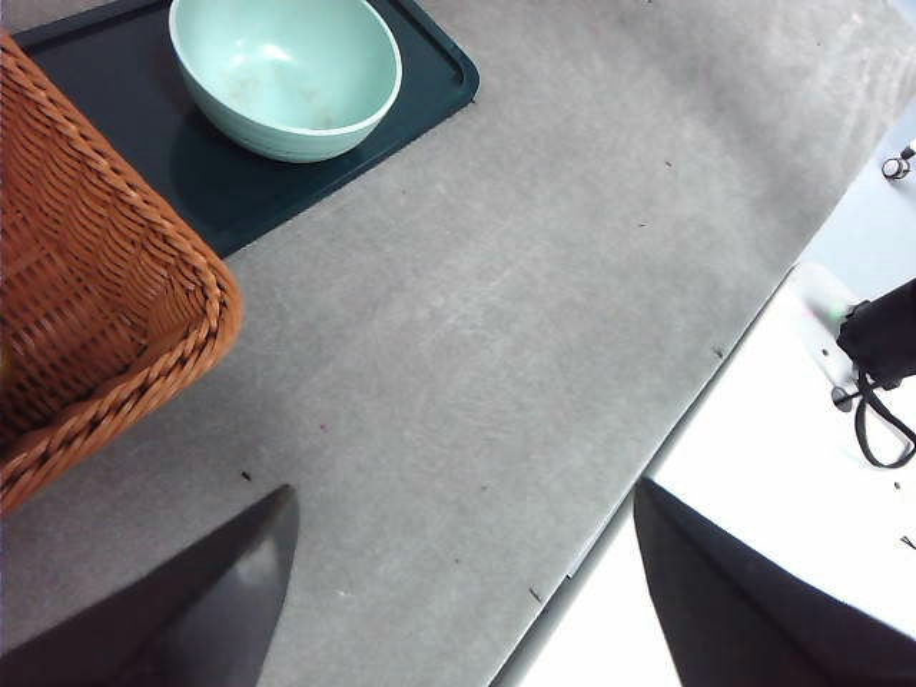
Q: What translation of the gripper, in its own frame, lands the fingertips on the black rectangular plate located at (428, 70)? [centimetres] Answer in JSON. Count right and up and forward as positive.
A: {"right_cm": -2.9, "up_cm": 9.1, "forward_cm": 39.0}
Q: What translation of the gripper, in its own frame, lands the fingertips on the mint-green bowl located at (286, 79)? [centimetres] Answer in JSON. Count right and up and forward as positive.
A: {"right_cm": -11.4, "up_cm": 8.3, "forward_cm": 33.2}
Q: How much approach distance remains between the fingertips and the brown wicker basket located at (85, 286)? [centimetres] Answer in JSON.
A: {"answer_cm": 19.4}
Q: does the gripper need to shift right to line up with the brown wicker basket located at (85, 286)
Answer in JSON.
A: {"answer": false}
